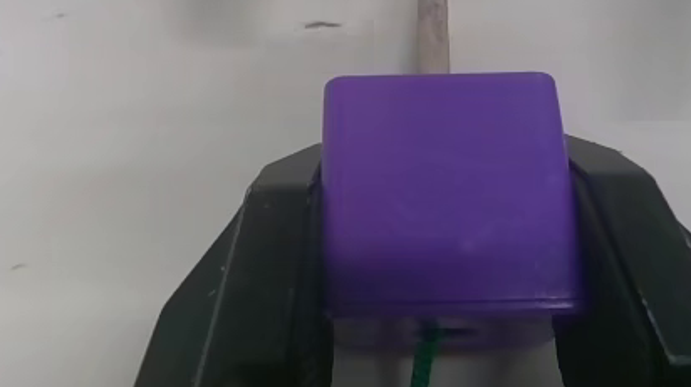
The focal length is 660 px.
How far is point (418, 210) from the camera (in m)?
0.07
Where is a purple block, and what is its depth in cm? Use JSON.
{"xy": [450, 203], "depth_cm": 7.4}
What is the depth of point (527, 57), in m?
0.12
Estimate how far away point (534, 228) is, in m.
0.07
